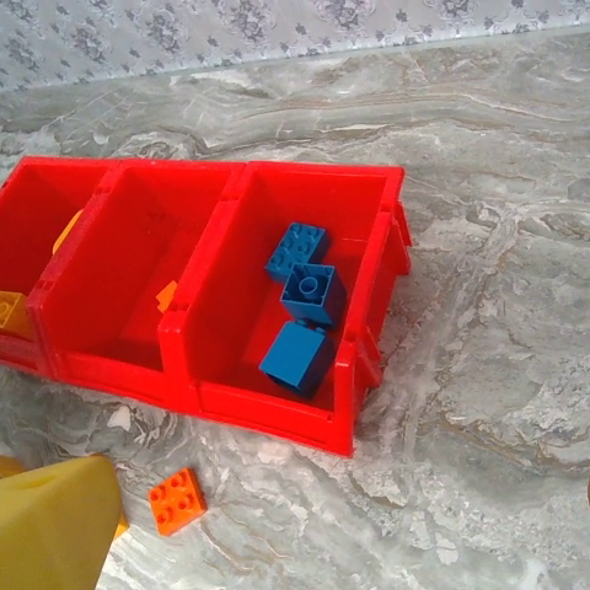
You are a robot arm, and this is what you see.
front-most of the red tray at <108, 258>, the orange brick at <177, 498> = The orange brick.
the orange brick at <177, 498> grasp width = 33 millimetres.
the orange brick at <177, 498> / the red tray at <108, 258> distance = 194 millimetres.
